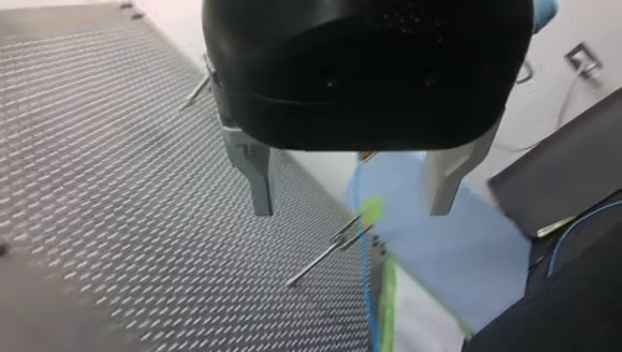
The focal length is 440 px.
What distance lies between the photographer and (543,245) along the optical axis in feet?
4.833

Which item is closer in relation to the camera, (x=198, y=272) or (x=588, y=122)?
(x=198, y=272)

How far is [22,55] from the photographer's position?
2.024 ft

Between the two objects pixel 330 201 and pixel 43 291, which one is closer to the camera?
pixel 43 291

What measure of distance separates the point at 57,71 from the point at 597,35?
1543mm

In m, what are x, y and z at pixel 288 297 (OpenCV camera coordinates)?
(-0.043, 0.166, 0.692)

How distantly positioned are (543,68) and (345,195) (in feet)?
2.705

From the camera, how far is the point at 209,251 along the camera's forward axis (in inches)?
24.75

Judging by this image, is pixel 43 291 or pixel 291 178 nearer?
pixel 43 291

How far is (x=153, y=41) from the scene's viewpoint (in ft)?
3.066

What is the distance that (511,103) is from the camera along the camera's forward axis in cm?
157.1

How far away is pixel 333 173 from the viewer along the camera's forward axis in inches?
61.08

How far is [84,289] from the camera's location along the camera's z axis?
453 mm

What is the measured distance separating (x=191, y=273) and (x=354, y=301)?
0.355m

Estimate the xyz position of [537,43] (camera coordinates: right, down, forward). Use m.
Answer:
(0.729, -0.483, 1.474)

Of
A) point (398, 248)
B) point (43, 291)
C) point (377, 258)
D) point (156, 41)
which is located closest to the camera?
point (43, 291)

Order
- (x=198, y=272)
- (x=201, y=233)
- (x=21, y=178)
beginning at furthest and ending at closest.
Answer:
(x=201, y=233)
(x=198, y=272)
(x=21, y=178)

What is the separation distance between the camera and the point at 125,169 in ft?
2.026

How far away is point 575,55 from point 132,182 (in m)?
1.470

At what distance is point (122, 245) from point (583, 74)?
5.098 ft

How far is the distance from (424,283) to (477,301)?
17.8 centimetres

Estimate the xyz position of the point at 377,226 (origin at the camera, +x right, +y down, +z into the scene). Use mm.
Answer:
(181, 108, 1304)

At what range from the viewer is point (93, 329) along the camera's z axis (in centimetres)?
43.3
